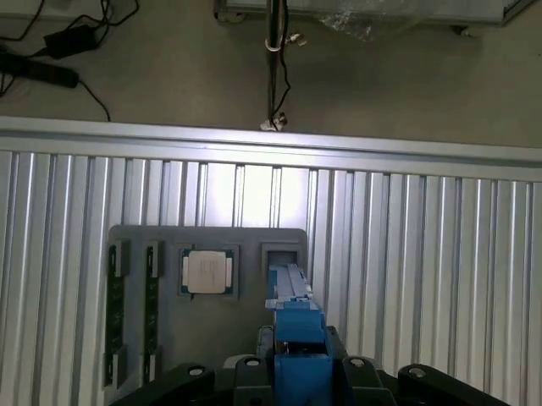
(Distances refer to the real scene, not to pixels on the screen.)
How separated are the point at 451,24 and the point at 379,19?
0.283m

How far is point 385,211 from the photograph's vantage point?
0.361 metres

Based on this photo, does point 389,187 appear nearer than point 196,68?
Yes

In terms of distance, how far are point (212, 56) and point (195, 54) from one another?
0.201 feet

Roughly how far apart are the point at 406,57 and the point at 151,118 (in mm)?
954

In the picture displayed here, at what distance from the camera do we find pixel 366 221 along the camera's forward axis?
0.358 metres

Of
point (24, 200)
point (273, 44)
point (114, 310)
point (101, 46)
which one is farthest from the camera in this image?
point (101, 46)

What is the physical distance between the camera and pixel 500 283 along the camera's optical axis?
35.7cm

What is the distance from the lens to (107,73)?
118.0cm

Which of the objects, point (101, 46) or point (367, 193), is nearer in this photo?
point (367, 193)

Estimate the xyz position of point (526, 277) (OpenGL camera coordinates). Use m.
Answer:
(0.279, -0.077, -0.359)

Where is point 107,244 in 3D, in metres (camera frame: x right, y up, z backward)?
(-0.157, -0.036, -0.319)

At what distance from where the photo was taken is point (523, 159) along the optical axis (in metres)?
0.364

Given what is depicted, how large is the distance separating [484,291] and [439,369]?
0.316ft

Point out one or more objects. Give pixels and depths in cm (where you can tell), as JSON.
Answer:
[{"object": "disk", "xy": [292, 297]}, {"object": "square silver CPU chip", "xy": [207, 272], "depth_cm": 32.8}]

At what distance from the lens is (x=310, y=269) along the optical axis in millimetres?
352

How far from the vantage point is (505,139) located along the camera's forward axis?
1216 millimetres

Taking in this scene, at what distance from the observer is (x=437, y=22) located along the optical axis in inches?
45.40
